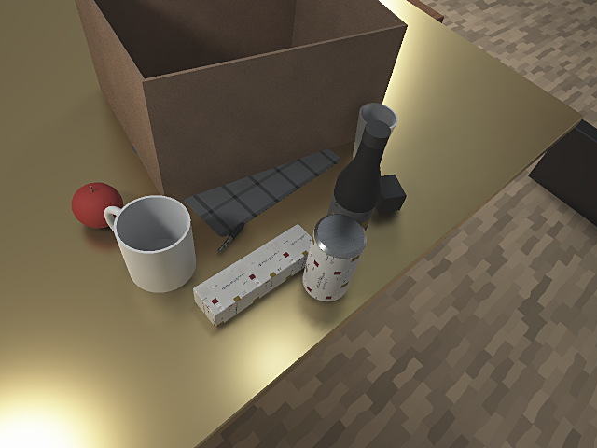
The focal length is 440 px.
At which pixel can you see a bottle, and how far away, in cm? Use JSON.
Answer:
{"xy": [362, 176], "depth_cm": 52.6}

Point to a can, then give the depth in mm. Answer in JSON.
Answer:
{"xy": [333, 257], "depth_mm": 516}

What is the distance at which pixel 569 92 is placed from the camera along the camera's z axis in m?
2.288

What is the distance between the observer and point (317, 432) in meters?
1.155

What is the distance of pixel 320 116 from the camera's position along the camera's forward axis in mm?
710

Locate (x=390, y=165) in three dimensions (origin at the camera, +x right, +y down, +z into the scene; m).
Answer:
(0.168, -0.106, 0.787)

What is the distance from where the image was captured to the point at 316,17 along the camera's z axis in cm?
84.4

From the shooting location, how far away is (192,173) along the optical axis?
25.76 inches

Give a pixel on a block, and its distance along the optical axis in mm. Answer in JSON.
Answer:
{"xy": [390, 195], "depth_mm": 691}

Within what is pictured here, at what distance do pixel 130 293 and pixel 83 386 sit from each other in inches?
4.75

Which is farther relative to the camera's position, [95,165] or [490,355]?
[490,355]

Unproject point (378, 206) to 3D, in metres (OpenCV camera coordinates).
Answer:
(0.132, -0.029, 0.712)

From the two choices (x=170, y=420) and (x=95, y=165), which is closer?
(x=170, y=420)

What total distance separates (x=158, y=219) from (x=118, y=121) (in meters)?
0.265

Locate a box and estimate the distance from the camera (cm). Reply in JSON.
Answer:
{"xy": [253, 275], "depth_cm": 58.0}

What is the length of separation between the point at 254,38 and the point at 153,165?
0.405 metres

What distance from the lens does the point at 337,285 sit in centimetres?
56.9

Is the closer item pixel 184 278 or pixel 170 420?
pixel 170 420

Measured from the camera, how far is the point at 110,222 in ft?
1.943

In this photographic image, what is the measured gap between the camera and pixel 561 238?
1654 mm

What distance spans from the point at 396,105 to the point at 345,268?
48.8cm
